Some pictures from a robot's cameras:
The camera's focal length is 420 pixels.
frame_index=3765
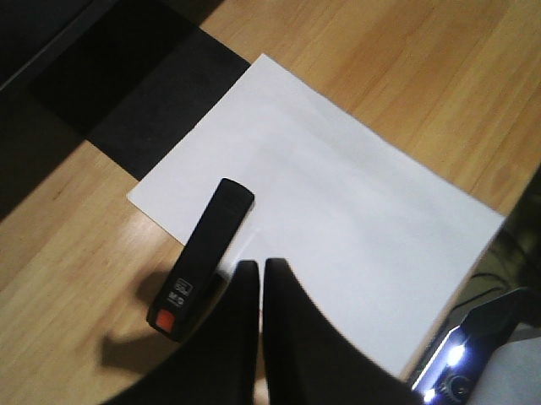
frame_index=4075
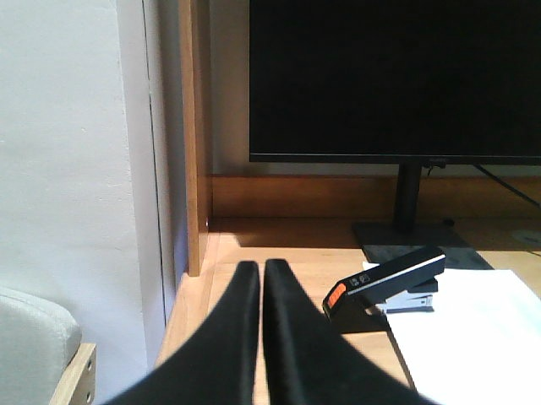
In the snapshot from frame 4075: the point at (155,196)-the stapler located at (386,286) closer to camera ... the stapler located at (386,286)
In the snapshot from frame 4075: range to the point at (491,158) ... 0.606 m
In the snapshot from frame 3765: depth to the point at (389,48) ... 0.473 m
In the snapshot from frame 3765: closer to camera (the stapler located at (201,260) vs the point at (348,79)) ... the stapler located at (201,260)
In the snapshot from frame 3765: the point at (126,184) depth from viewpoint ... 0.426 m
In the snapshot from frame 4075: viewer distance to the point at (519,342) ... 0.441 m
